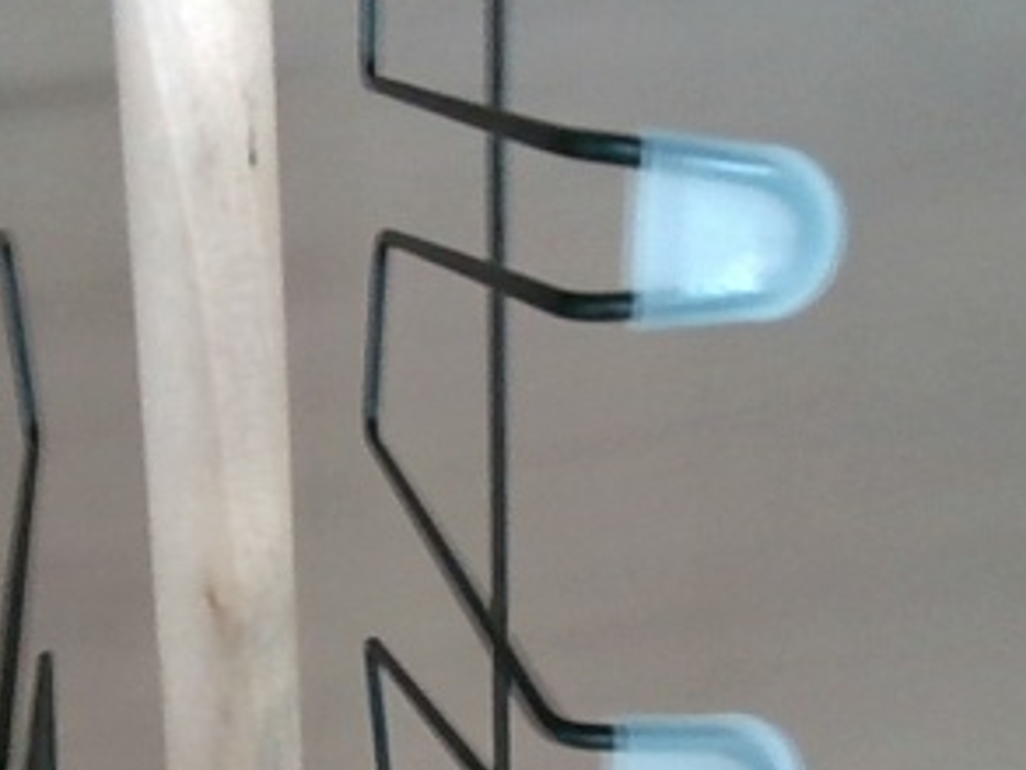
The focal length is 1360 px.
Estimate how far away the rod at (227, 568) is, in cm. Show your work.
Actual span ≈ 1.3 cm
Endpoints: (153, 572), (293, 565)
Span in pixels = √((293 − 153)² + (572 − 565)²) = 140 px
Distance from the camera = focal length × actual span / span in pixels = 1360 × 1.3 / 140 = 12.6 cm
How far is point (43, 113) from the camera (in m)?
0.417
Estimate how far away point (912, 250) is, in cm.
45.4
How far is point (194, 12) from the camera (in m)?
0.106
